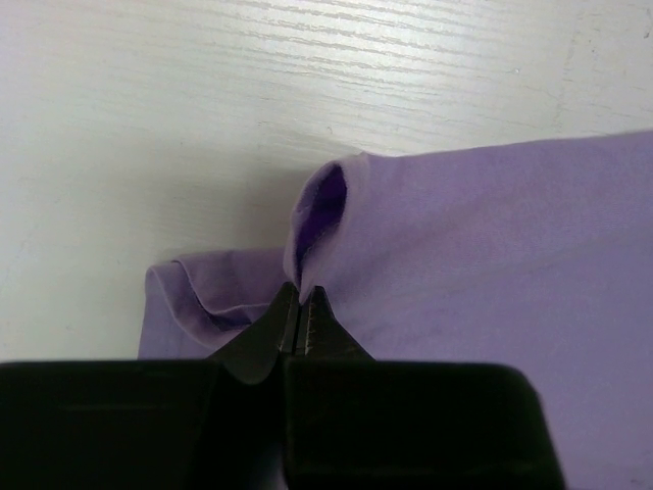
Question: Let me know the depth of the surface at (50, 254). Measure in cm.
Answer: ~17.8 centimeters

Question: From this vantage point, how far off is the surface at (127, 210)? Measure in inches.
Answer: ~6.9 inches

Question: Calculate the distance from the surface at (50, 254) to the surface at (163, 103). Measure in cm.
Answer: ~8.6 centimeters

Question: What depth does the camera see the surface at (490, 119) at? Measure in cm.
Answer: ~17.5 centimeters

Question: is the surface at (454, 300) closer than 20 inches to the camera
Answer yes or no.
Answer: yes

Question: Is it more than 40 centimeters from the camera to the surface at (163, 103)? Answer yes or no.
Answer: no

